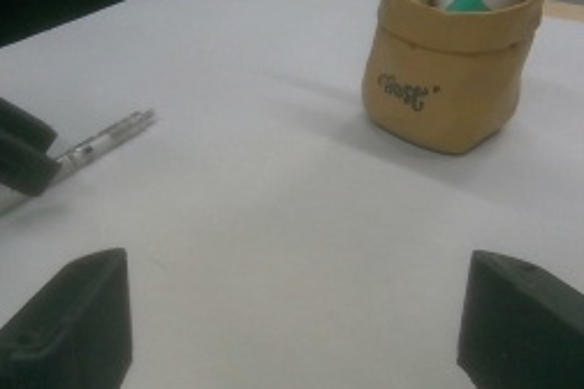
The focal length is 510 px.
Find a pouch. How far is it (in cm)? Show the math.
Position in the image: (443, 77)
Endpoints: (372, 46), (519, 79)
Apparent span = sqrt((519 - 372)^2 + (79 - 46)^2) = 151 px
Physical span: about 7.6 cm
Depth = focal length * physical span / apparent span = 510 * 7.6 / 151 = 25.7 cm
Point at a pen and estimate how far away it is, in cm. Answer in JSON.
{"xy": [93, 151], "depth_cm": 30.6}
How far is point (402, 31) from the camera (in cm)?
25.0
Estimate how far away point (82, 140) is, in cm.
32.6
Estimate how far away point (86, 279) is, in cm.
8.6
